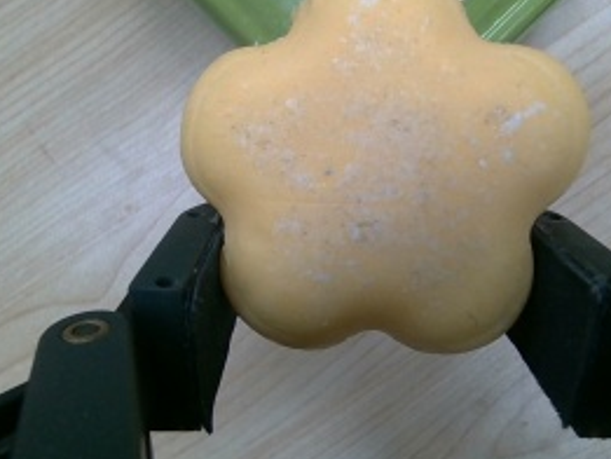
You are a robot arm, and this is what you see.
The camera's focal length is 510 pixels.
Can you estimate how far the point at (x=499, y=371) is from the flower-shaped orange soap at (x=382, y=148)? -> 11.9 centimetres
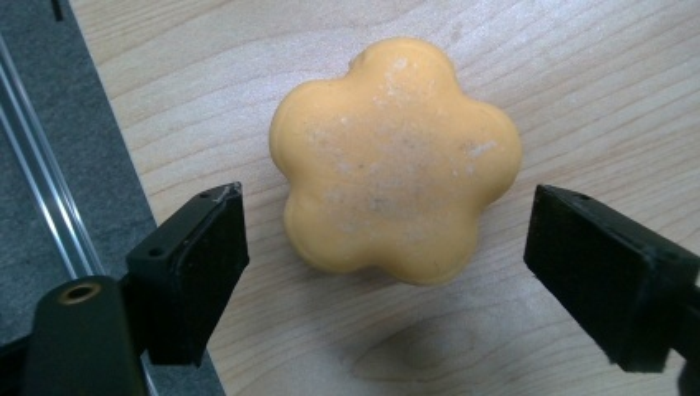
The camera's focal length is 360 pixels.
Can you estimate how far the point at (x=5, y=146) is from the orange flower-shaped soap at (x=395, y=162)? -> 111.6 centimetres
